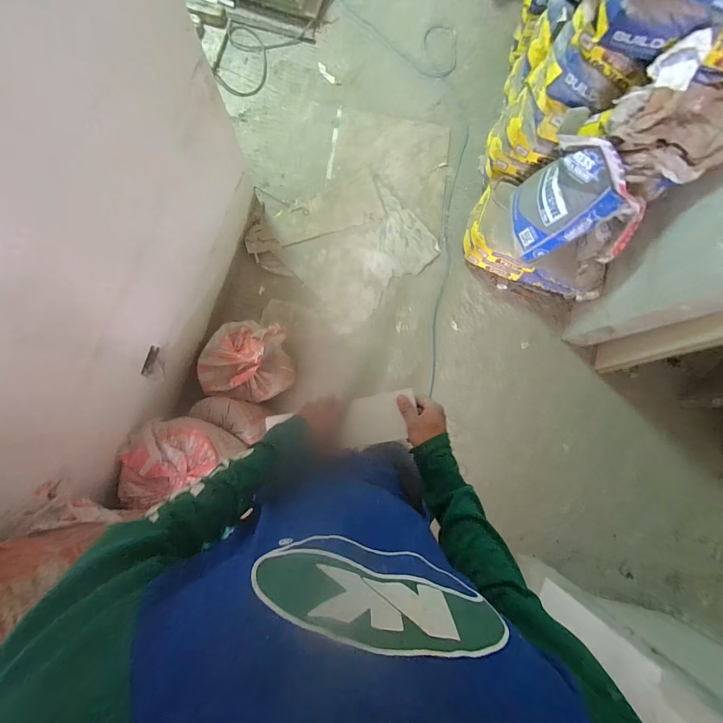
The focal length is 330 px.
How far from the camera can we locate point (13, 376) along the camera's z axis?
68.4cm

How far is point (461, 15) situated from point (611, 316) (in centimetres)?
173.4

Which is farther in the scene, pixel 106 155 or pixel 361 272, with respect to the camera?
pixel 361 272

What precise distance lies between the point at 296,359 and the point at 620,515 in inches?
61.89

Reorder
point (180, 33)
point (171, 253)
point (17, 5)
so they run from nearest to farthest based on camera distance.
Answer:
point (17, 5)
point (180, 33)
point (171, 253)

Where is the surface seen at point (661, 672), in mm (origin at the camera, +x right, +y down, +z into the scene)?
(702, 728, 781)

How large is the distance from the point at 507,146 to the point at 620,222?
506mm

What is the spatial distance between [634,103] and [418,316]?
92.6 cm

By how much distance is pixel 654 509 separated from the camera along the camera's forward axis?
5.037 ft

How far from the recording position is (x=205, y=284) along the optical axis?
1.264 metres

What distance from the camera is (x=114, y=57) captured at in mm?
657

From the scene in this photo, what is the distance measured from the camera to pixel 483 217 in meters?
1.358

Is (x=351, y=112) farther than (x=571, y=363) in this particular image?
Yes

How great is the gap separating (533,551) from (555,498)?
0.254 m

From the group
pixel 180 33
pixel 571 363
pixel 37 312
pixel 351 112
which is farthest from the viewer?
pixel 351 112

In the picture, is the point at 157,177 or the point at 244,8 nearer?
the point at 157,177

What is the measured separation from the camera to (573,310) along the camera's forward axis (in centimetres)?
147.9

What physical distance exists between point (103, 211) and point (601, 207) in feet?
4.576

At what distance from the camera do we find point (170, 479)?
96.6cm

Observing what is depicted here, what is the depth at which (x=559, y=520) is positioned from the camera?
59.41 inches

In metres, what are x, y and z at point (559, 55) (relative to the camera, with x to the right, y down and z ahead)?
(0.646, -1.000, 1.089)

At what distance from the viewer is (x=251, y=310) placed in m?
1.448

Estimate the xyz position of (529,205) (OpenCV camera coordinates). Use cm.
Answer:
(61.2, -56.8, 121.5)
